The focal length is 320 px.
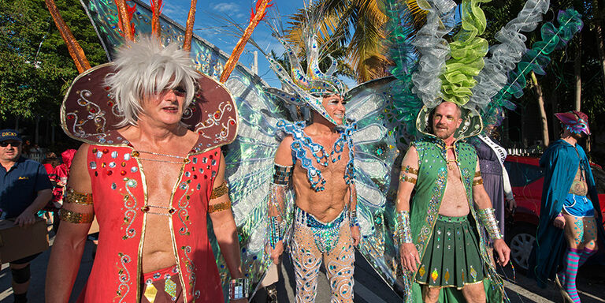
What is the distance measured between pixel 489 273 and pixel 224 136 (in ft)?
7.76

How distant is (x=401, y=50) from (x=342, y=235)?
1.52 m

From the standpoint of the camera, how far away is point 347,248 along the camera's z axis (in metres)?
2.55

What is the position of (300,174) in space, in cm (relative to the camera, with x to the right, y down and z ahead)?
(-2, 19, 256)

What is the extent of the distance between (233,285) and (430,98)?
192 centimetres

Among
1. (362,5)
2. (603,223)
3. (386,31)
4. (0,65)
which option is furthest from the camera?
(0,65)

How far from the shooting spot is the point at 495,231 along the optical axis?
260cm

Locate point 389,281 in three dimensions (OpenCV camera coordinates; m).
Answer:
(0.79, 1.17, 2.90)

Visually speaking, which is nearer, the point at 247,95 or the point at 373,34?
the point at 247,95

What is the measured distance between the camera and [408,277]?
259 cm

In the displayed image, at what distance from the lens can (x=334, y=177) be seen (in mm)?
2574

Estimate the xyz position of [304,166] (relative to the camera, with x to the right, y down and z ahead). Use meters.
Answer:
(0.01, 0.12, 2.43)

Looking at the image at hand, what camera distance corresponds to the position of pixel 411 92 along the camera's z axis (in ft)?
8.68

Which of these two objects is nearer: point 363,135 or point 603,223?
point 363,135

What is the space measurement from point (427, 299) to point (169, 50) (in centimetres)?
260

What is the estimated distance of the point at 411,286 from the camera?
2.57 meters

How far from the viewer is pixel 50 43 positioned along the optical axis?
14.4m

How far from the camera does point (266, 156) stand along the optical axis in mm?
2857

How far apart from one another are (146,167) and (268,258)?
151cm

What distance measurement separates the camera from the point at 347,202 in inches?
106

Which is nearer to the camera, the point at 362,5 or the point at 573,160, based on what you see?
the point at 573,160

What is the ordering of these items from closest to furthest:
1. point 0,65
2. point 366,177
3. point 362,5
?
point 366,177, point 362,5, point 0,65

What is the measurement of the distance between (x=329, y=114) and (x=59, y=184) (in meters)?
6.67
